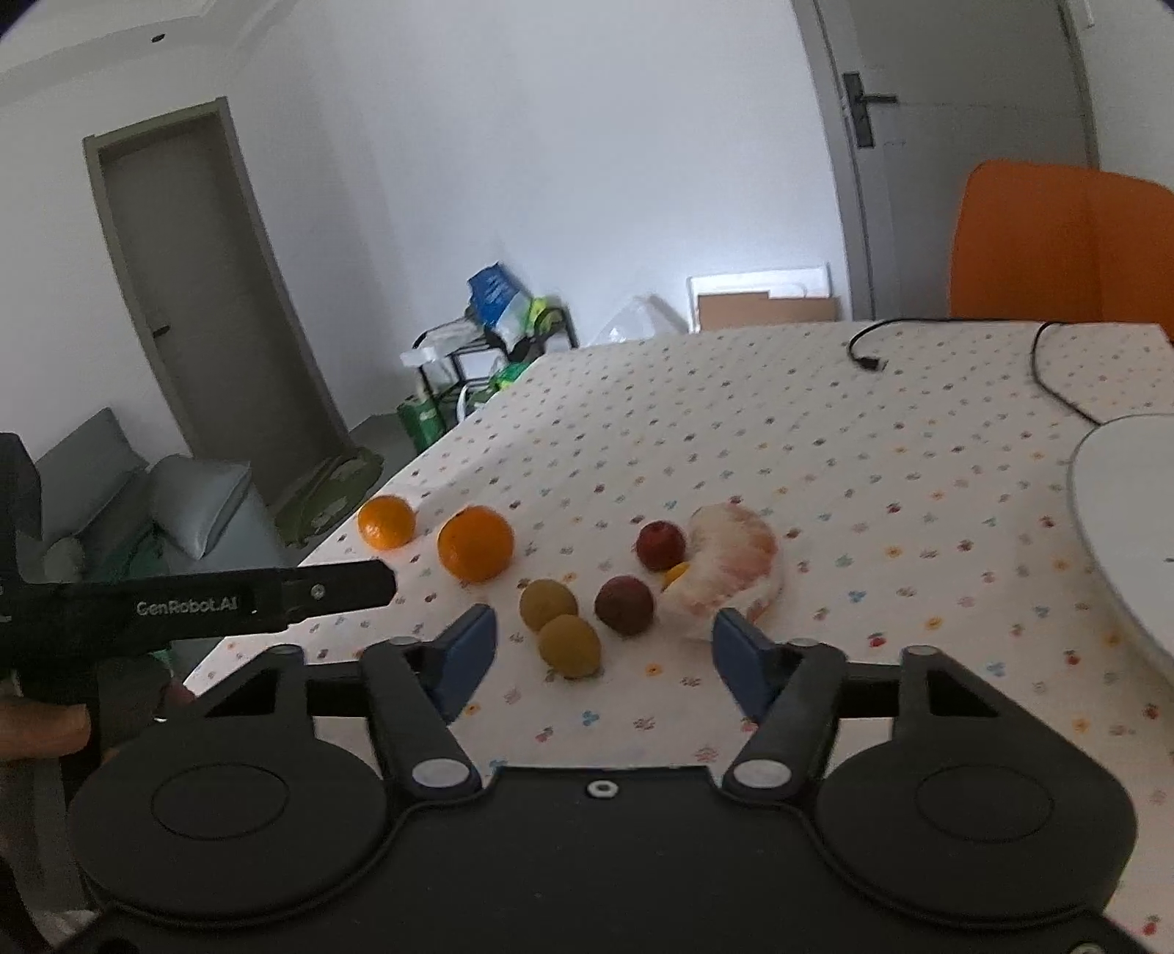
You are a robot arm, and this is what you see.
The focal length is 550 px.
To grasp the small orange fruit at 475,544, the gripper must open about 41 mm.
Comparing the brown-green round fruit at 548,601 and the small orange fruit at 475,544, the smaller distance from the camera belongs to the brown-green round fruit.
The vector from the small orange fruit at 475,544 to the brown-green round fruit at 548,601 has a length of 65 mm.
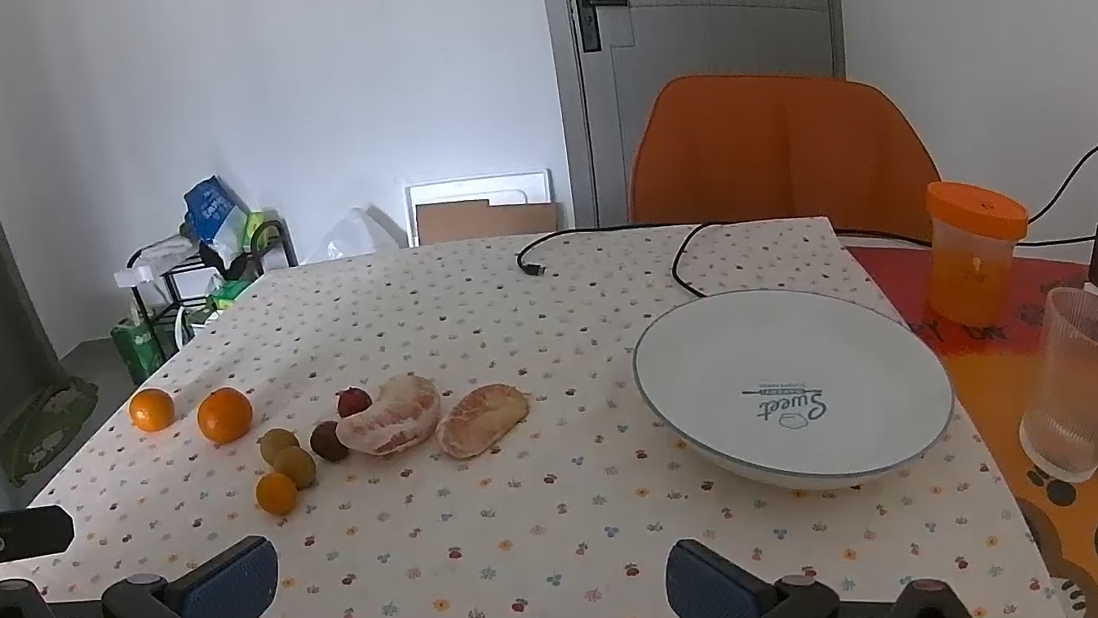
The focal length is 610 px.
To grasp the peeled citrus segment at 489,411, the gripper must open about 35 mm.
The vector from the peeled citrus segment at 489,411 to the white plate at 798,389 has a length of 205 mm.
